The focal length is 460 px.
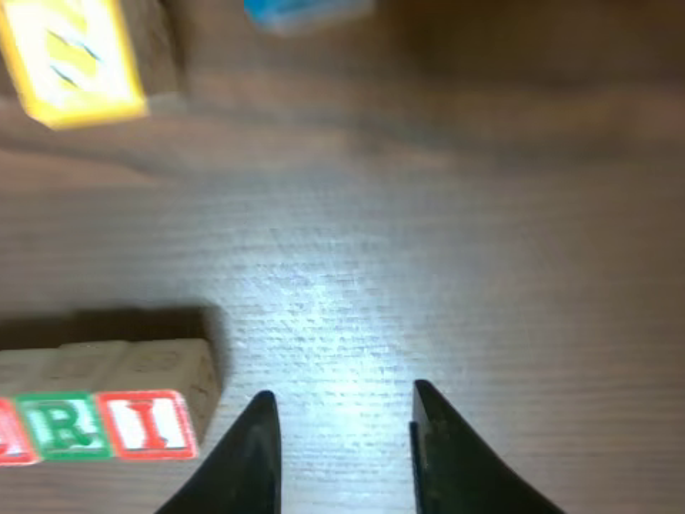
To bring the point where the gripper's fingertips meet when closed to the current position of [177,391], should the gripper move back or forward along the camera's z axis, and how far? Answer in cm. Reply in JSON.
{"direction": "forward", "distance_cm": 5.3}

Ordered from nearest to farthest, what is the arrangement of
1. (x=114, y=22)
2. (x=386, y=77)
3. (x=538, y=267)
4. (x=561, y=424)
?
(x=114, y=22), (x=386, y=77), (x=538, y=267), (x=561, y=424)

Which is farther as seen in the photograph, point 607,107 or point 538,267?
point 538,267

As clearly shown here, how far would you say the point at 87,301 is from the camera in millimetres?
171

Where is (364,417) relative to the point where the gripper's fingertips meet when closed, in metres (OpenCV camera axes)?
(0.011, 0.030, 0.090)

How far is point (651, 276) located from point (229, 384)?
15.7 cm

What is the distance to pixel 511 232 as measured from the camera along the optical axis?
0.152m

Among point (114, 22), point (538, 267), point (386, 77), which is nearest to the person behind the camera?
point (114, 22)

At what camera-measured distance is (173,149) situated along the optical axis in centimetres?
14.7

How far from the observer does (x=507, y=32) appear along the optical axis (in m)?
0.130

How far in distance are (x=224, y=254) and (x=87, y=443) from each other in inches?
3.19

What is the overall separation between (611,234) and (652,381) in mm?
63

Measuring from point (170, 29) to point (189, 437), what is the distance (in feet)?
0.425

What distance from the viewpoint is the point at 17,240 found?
6.39 inches

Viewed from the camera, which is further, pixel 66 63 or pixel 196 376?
pixel 196 376

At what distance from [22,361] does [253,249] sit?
0.100m

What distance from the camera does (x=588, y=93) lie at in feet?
0.443

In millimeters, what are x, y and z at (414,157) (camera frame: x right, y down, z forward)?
(22, -31, 144)

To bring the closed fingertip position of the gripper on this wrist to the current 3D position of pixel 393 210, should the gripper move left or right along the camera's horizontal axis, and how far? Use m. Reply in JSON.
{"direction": "right", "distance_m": 0.019}

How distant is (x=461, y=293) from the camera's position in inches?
6.37

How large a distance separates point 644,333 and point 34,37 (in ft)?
0.670

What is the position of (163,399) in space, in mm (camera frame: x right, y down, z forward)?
(-58, 46, 149)

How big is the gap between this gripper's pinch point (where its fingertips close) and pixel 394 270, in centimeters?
7.4

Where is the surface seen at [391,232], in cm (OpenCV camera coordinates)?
(1.6, -0.8, 15.4)

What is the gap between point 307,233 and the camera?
0.512 feet

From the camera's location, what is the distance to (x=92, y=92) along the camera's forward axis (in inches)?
4.42
